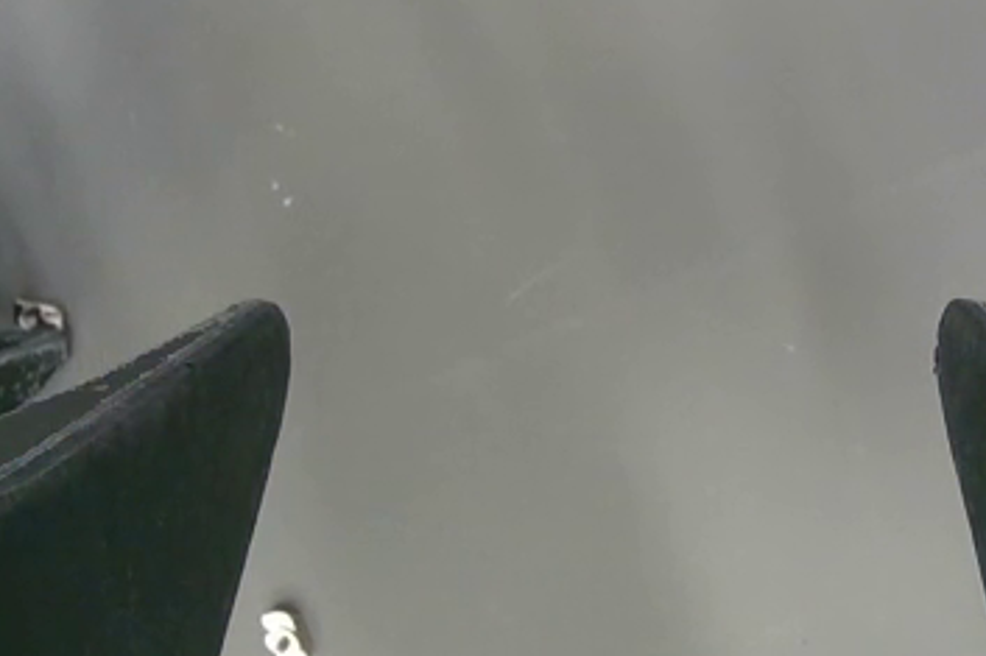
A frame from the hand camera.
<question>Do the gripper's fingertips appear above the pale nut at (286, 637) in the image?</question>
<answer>yes</answer>
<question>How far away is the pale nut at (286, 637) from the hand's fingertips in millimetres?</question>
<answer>191</answer>
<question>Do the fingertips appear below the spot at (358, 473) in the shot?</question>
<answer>no</answer>
